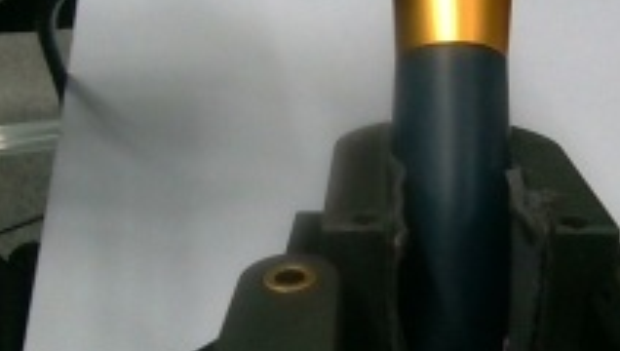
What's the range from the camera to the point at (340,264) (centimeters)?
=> ~8 cm
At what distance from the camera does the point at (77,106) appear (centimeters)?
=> ~42 cm
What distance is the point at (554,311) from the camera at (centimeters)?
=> ~7 cm
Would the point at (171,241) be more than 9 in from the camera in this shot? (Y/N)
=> Y
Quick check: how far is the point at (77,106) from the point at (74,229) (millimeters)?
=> ~108 mm
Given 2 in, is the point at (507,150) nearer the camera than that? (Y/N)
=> N
